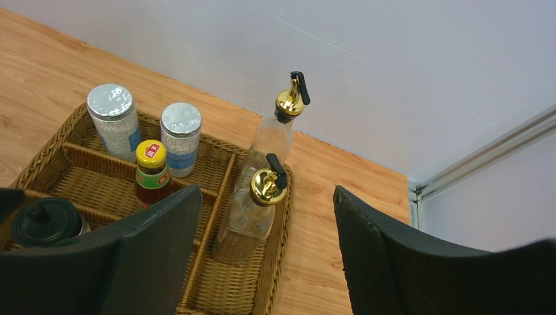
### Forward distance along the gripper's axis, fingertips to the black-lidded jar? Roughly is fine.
Depth-wise, along the approach, the black-lidded jar lies in front of the fingers by 66 mm.

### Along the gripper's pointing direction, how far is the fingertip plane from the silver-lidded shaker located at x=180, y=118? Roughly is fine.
Projected onto the approach axis, the distance from the fingertips to the silver-lidded shaker located at x=180, y=118 comes to 222 mm.

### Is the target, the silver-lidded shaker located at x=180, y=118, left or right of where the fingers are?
With respect to the fingers, the silver-lidded shaker located at x=180, y=118 is located on the left.

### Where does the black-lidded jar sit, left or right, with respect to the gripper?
In the photo, the black-lidded jar is found to the left of the gripper.

